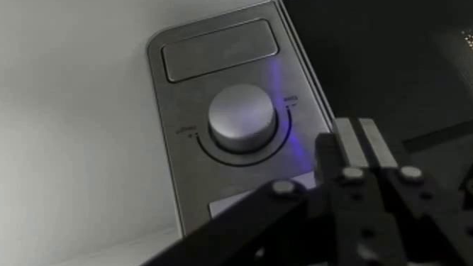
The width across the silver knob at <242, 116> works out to 3.0cm.
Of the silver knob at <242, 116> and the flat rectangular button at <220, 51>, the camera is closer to the silver knob.
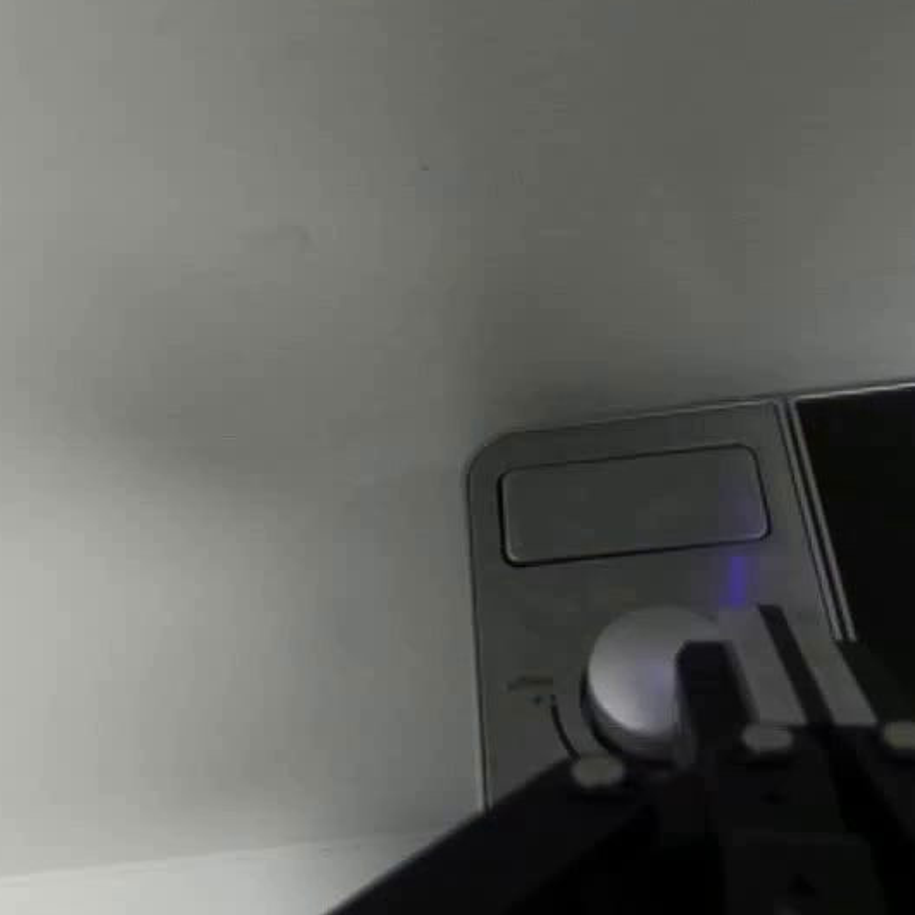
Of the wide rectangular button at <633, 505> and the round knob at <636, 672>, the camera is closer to the round knob.
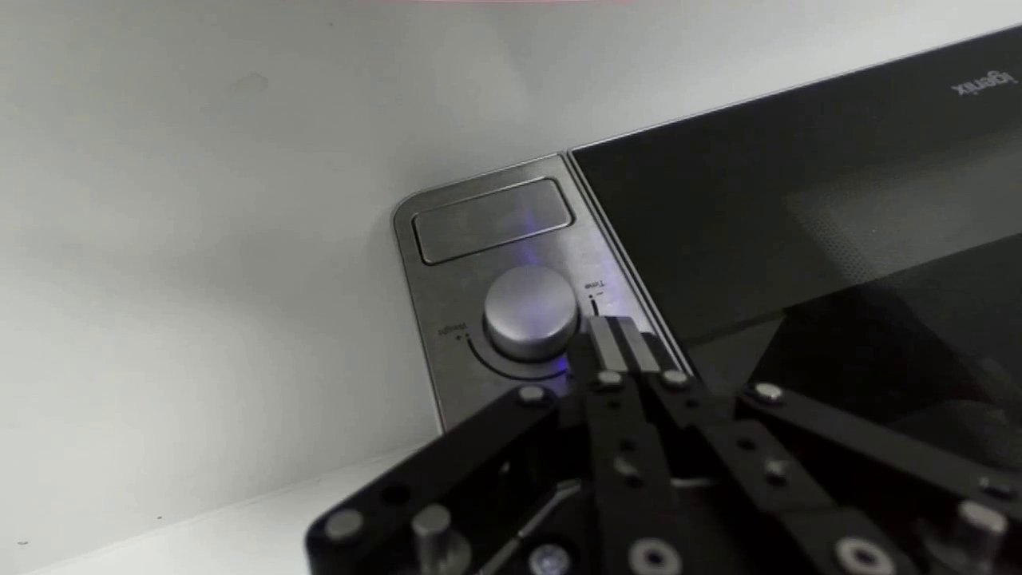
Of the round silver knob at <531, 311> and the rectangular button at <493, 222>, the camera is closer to the round silver knob.
